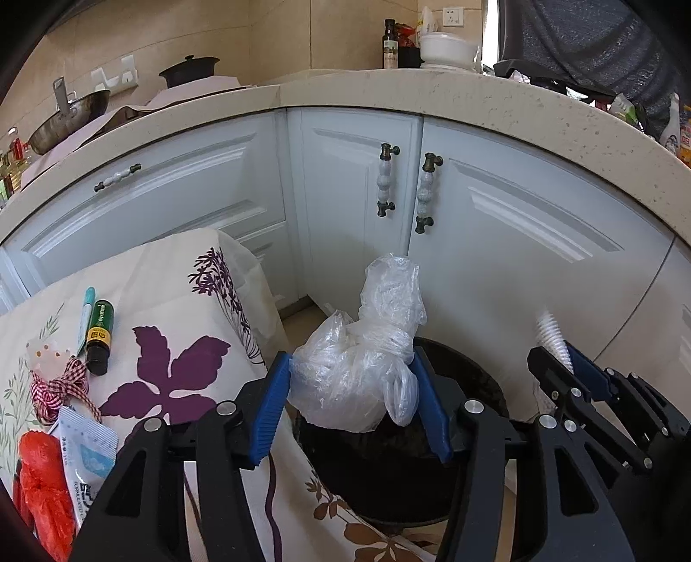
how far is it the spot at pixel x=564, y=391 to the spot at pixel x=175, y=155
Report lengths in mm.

Estimated: 679 millimetres.

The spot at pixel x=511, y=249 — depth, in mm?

Maybe 277 millimetres.

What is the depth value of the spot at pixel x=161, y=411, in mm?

About 119 millimetres from the camera.

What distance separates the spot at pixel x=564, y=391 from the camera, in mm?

It's roughly 96 millimetres from the lens.

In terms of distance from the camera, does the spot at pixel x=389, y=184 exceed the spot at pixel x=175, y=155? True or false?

False

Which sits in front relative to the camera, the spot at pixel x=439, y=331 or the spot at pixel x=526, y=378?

That would be the spot at pixel x=526, y=378.

